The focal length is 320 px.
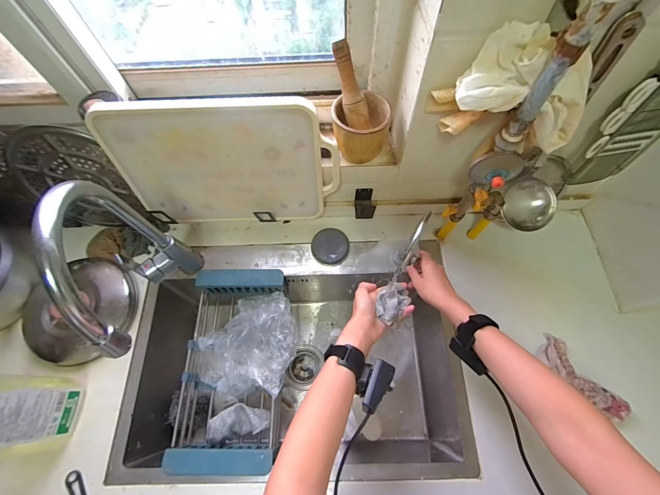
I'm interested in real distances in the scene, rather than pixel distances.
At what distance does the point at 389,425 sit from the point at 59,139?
0.889m

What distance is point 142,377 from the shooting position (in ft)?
2.077

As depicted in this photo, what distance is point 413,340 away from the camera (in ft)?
2.703

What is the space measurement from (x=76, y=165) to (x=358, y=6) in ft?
1.896

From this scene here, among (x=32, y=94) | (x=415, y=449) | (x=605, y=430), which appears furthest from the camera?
(x=415, y=449)

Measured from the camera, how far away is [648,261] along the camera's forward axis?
60.3 centimetres

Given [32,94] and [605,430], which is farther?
[32,94]

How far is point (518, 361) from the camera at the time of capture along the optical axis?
0.417 meters

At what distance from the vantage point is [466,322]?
492 millimetres

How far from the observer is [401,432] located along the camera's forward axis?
74.2 cm

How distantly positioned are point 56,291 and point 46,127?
394 millimetres

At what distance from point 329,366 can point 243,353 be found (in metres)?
0.291

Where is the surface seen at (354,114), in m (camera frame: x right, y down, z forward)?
(0.041, -0.228, 0.544)

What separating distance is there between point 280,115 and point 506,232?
0.563 meters

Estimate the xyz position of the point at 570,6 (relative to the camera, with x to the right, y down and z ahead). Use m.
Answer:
(0.262, -0.262, 0.345)

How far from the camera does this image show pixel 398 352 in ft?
2.725

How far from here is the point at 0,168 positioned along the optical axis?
603 mm

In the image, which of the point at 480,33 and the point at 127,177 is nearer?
the point at 480,33

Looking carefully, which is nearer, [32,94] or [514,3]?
[514,3]

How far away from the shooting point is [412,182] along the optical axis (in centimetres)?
67.4

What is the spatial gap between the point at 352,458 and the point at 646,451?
56.0cm

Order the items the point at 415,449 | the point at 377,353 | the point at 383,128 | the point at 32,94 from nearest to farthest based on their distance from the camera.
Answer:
the point at 383,128, the point at 32,94, the point at 415,449, the point at 377,353

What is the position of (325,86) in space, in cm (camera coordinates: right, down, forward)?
(-0.9, -32.7, 64.3)
